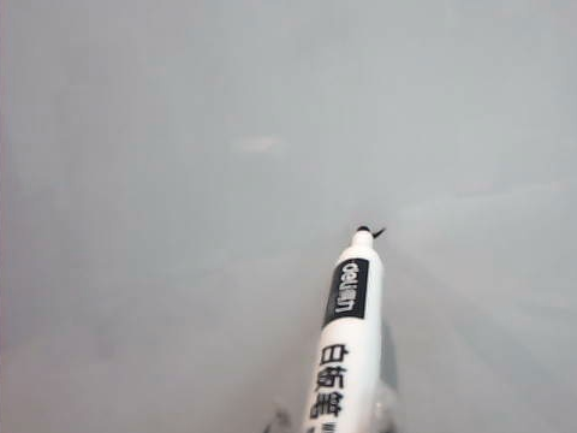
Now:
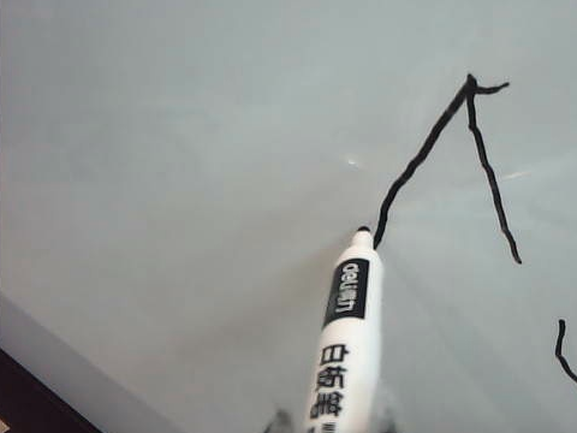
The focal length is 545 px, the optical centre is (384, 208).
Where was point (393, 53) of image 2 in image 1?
[319, 214]
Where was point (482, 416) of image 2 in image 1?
out of view
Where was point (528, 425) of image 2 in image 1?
out of view
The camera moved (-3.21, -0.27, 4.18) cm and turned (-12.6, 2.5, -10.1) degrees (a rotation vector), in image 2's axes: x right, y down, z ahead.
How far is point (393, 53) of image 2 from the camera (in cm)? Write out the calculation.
Match in image 1: (319, 214)
Lens distortion: small
Corrected for the turn = (319, 214) rotated by (12.6, -2.5, 10.1) degrees = (304, 79)
Parallax in x = 304 - 393 = -89 px
Pixels from centre = 304 - 384 = -80 px
Depth = (focal length · move right - pixels from centre · move ahead) / parallax = (545 · (-3.21) - (-80) · 4.18) / (-89) = (-1749.45 - (-334.4)) / (-89) = -1415.05 / (-89) = 15.9 cm
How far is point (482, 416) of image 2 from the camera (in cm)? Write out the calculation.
Match in image 1: out of view, so can't triangulate
Depth ≈ 19.1 cm
